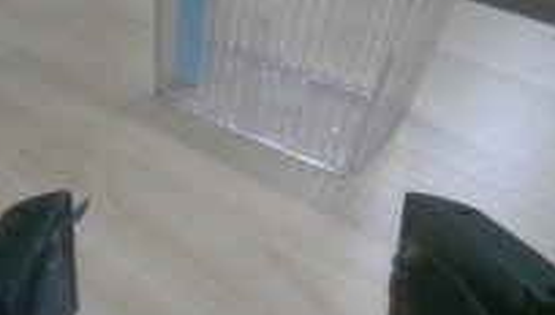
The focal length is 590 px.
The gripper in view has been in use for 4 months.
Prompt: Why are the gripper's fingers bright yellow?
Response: They aren't yellow; the gripper's fingers are dark, close to black.

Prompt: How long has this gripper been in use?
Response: 4 months

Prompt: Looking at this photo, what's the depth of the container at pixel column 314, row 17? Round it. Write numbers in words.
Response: Eight inches.

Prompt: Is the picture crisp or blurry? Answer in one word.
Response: Blurry

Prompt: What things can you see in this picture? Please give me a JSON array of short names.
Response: ["clear plastic container", "blue strip-like object", "light wood-grain surface", "two dark gripper fingers"]

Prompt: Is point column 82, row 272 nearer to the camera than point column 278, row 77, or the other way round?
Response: Point column 82, row 272.

